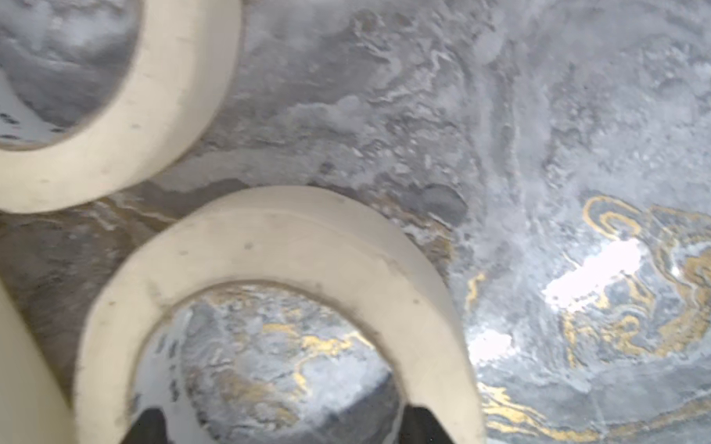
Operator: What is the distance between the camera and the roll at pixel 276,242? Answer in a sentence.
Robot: Relative to the camera, the roll at pixel 276,242 sits at a depth of 13.7 cm.
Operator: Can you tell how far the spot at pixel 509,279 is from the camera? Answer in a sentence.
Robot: In this image, the depth of the spot at pixel 509,279 is roughly 17.3 cm.
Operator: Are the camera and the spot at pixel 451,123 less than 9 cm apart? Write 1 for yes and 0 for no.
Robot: 0
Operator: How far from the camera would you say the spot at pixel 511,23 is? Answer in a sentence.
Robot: The spot at pixel 511,23 sits 15.7 cm from the camera.
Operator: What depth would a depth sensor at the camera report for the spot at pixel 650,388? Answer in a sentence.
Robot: The range from the camera to the spot at pixel 650,388 is 17.6 cm.
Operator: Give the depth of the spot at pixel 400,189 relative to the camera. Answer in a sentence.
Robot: The depth at the spot at pixel 400,189 is 16.9 cm.
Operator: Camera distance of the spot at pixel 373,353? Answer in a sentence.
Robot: The range from the camera to the spot at pixel 373,353 is 18.1 cm.
